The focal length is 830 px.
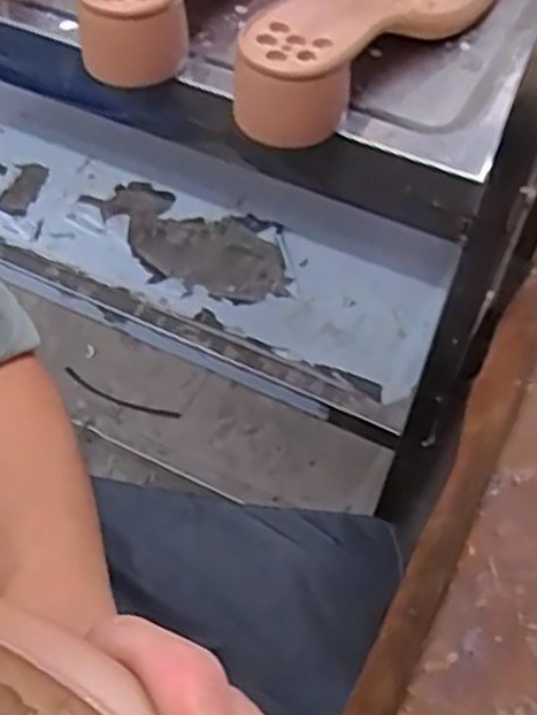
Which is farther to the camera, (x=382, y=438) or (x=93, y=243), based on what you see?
(x=93, y=243)

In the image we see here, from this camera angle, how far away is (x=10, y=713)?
0.549 feet

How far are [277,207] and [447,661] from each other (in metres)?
0.59

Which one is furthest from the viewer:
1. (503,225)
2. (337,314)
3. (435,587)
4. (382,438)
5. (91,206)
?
(91,206)

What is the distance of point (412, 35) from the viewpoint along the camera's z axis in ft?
1.85

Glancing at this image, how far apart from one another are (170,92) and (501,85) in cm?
20.7

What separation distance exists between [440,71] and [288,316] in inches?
11.17

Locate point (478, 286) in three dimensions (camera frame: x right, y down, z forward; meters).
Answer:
(0.135, -0.043, 0.563)

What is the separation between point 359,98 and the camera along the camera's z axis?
1.819 ft

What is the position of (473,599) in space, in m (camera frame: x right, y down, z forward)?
(0.098, 0.116, 0.395)

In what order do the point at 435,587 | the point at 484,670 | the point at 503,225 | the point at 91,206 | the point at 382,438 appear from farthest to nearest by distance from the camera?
the point at 91,206, the point at 382,438, the point at 503,225, the point at 435,587, the point at 484,670

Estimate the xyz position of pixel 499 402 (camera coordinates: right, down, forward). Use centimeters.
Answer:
(14.5, 3.1, 54.1)

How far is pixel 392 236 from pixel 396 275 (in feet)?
0.12

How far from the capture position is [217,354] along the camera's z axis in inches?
30.75

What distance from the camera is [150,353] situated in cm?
113.0

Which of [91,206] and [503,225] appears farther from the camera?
[91,206]

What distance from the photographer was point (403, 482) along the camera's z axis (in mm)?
749

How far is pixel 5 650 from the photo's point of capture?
0.531 feet

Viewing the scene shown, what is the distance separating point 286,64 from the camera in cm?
49.3

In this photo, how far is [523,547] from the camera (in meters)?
0.41

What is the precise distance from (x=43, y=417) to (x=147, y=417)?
706 mm

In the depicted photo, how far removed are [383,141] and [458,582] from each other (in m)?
0.27
